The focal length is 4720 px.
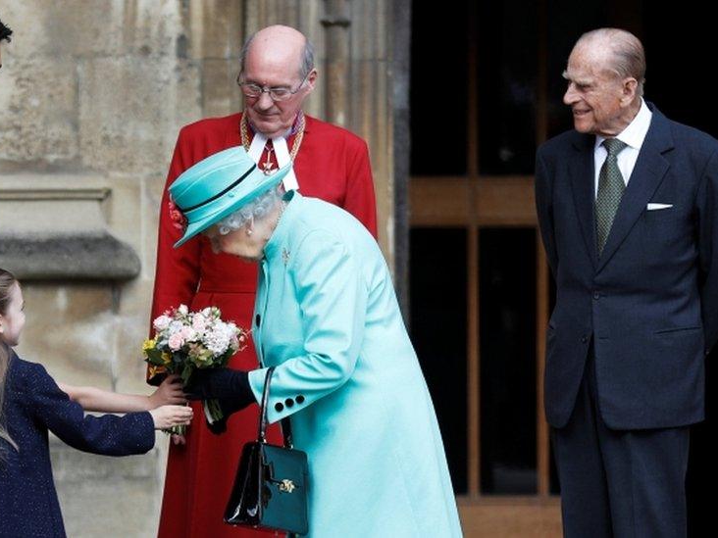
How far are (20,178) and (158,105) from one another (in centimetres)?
55

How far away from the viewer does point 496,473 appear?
18797mm

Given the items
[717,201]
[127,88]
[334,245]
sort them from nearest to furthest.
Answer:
[334,245]
[717,201]
[127,88]

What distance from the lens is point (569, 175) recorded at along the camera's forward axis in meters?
13.8

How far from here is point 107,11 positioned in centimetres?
1672

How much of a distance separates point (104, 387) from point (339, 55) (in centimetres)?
144

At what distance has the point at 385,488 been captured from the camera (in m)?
11.3

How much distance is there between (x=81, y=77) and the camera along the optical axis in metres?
16.7

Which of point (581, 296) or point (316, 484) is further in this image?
point (581, 296)

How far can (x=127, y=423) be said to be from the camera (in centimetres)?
1249

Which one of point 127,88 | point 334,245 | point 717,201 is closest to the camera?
point 334,245

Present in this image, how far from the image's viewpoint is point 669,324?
1338 cm

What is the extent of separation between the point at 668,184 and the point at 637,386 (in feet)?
1.90

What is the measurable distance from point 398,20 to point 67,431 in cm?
464

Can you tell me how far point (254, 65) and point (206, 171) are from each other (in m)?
2.14

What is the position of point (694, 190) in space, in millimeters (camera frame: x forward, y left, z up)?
(13360, -951, 222)

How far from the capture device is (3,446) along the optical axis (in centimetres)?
1244

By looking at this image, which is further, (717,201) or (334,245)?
(717,201)

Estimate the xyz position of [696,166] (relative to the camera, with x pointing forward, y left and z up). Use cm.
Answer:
(1338, -96, 29)

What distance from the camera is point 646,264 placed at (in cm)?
1334

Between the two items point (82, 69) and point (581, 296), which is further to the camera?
point (82, 69)

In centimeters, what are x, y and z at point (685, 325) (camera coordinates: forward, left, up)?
(1339, -93, -16)

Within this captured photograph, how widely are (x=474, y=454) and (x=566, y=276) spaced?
5.20 metres
